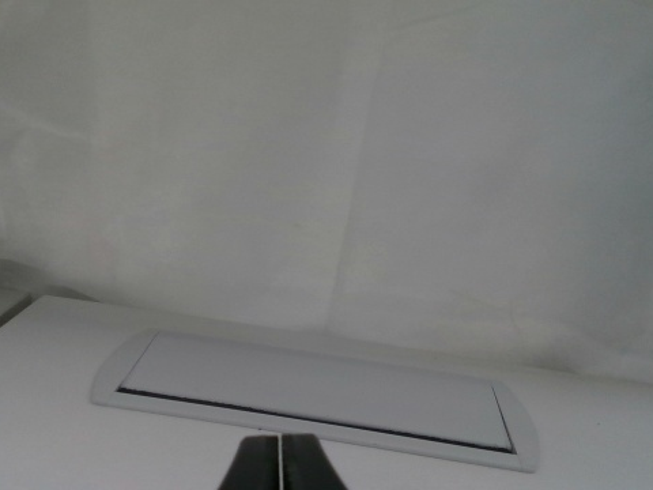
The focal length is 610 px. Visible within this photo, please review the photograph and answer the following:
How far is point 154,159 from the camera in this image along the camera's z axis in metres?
0.533

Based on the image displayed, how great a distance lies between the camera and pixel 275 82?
493 millimetres

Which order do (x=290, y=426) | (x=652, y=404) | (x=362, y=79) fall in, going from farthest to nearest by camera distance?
(x=652, y=404) > (x=362, y=79) > (x=290, y=426)

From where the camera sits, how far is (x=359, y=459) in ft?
1.364

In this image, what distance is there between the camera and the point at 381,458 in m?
0.420

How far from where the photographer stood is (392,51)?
47.4 cm

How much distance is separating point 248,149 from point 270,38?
3.58 inches

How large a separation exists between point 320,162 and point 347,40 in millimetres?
100

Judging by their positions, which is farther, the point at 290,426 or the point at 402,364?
the point at 402,364

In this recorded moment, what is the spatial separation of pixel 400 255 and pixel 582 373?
20.6 centimetres

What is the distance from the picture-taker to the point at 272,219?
54.2 centimetres

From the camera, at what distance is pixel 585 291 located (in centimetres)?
54.7

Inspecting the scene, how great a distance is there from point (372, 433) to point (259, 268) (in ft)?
0.626

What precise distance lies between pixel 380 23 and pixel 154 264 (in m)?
0.295

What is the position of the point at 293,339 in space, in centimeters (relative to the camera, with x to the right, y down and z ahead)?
(-3.1, 8.7, 56.6)

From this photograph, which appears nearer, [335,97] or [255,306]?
[335,97]

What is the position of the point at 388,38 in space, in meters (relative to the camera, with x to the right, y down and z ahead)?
(0.047, -0.157, 0.471)

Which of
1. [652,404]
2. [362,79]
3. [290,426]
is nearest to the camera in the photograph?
[290,426]

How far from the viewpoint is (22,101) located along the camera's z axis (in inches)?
20.70

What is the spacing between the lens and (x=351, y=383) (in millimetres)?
504

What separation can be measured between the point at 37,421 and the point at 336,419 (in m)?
0.207

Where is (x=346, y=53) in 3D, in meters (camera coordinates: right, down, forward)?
(0.015, -0.148, 0.478)

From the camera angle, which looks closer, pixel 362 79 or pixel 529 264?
pixel 362 79
